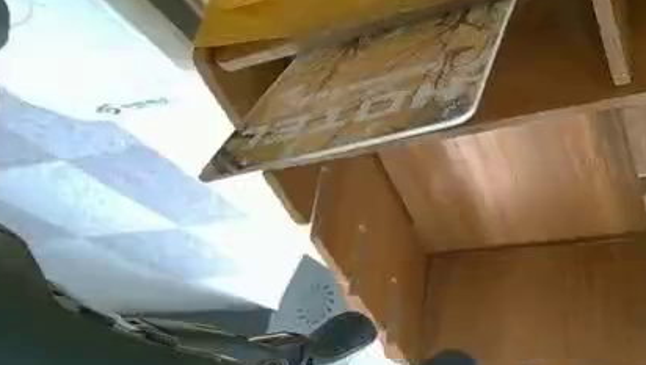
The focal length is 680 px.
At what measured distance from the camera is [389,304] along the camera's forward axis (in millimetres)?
233

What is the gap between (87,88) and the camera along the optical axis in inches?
10.73

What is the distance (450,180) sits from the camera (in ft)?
0.77

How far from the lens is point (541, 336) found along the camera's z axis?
8.55 inches

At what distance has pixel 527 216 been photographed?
23.1cm

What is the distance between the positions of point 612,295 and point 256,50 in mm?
136

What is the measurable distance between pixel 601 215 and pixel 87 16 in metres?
0.18

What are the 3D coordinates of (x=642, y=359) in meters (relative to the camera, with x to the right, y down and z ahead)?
(0.098, 0.055, 0.194)

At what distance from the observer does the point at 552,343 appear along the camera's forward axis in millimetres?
213

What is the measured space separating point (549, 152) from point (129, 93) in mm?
157

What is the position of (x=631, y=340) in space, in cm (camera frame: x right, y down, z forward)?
(9.7, 5.0, 19.8)

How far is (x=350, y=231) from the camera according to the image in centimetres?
22.2

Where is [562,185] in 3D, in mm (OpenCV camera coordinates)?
(79, 1, 216)

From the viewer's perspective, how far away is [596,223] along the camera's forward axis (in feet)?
0.72

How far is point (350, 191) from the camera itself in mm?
224
